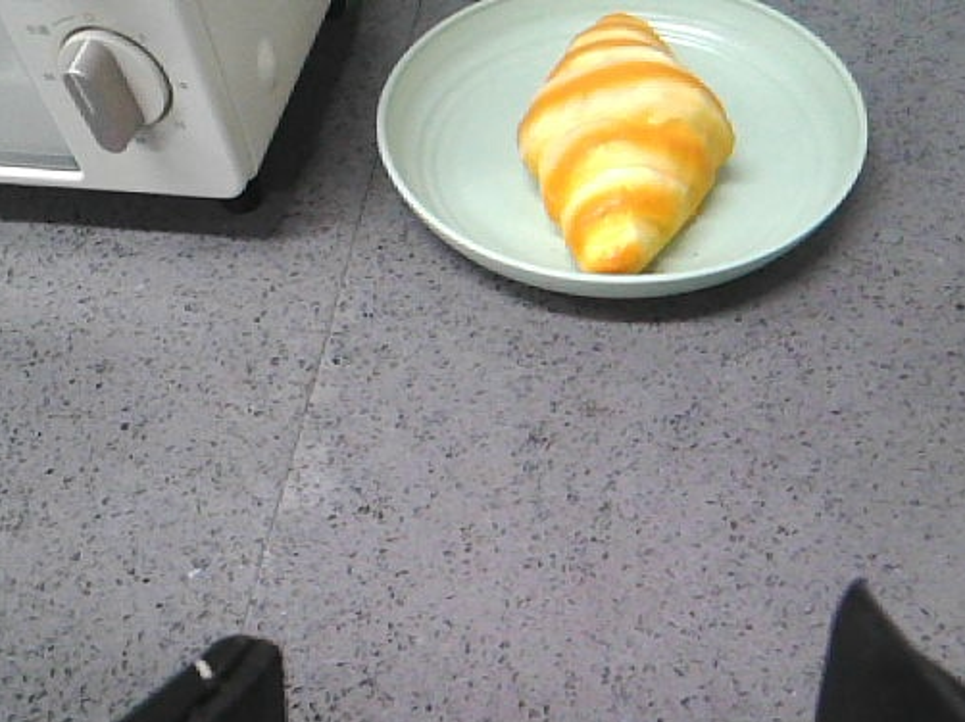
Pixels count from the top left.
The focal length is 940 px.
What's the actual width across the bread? 74 mm.
